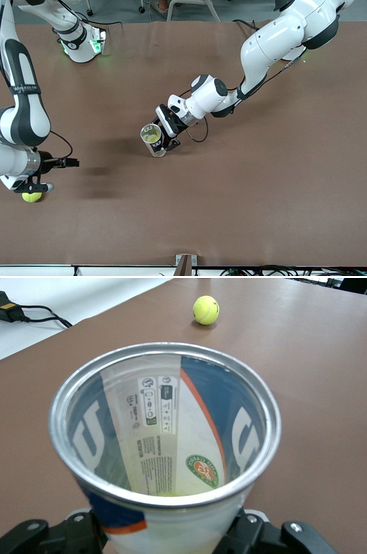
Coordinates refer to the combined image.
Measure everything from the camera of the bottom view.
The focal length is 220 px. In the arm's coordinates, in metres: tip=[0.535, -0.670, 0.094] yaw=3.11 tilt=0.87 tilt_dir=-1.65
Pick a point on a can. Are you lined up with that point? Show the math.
Can: at (165, 450)
Going straight down, the gripper lands at: (170, 544)
Offset right in the image ≈ -0.005 m
Offset up in the image ≈ 0.040 m
Image right, in the arm's axes = (cos(yaw), sin(yaw)) = (cos(3.11), sin(3.11)) = (-1.000, 0.032)
Image up, in the arm's axes = (-sin(yaw), cos(yaw)) = (-0.032, -1.000)
Move = offset right · image right + offset up · image up = -0.005 · (-1.000, 0.032) + 0.040 · (-0.032, -1.000) = (0.004, -0.040) m
Target = tip + move = (0.535, -0.670) + (0.004, -0.040) = (0.539, -0.710) m
Distance to move = √(0.004² + (-0.040)²) = 0.040 m
Lined up (within 0.02 m)? 0.040 ≥ 0.02, so no
